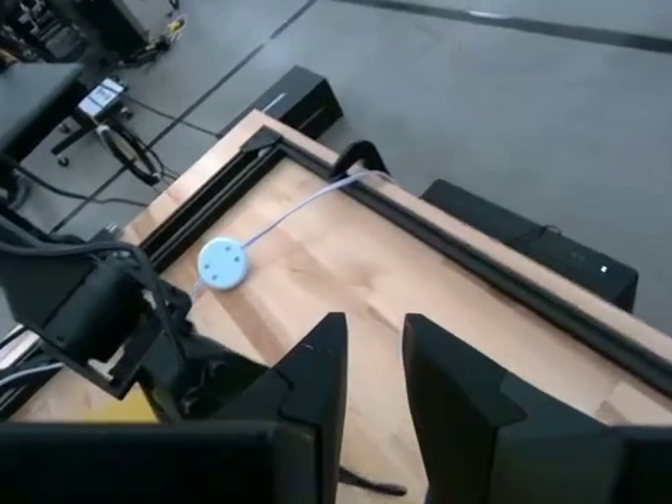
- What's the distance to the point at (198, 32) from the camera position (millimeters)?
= 3608
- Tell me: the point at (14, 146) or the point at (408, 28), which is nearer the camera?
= point at (14, 146)
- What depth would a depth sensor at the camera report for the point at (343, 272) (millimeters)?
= 557
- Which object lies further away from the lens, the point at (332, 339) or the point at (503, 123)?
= point at (503, 123)
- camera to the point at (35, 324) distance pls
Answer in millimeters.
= 303
